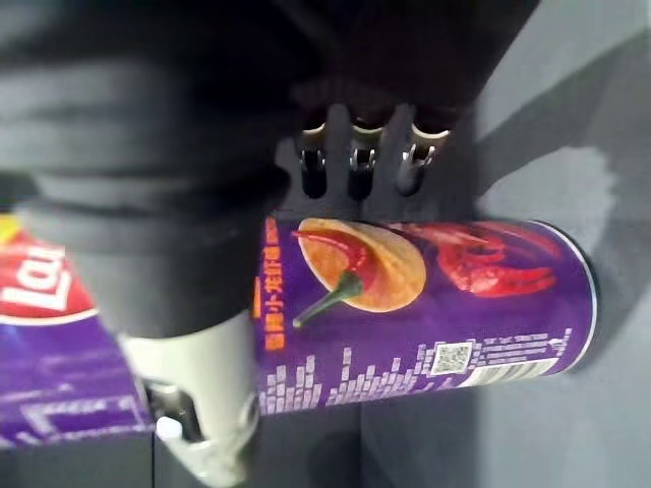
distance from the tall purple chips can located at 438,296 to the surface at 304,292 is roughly 43 millimeters
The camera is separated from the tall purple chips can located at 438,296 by 96 millimeters.
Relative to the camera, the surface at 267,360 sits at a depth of 82 millimeters.
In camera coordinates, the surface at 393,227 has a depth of 109 millimeters.
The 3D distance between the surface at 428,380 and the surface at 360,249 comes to 48 millimeters.
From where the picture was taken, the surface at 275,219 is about 97 millimeters away.
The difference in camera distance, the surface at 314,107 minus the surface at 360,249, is -26 millimeters.
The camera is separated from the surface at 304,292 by 86 millimeters.
